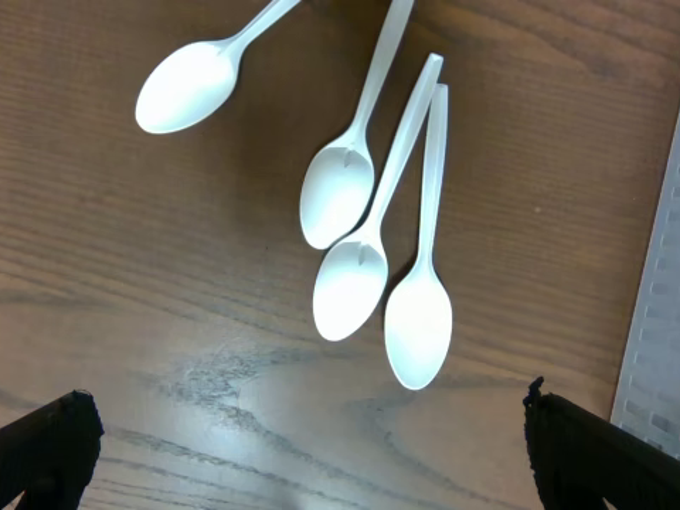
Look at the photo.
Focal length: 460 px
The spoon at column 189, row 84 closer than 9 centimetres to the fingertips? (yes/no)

no

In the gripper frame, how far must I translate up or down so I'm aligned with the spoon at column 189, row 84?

up by 4.7 centimetres

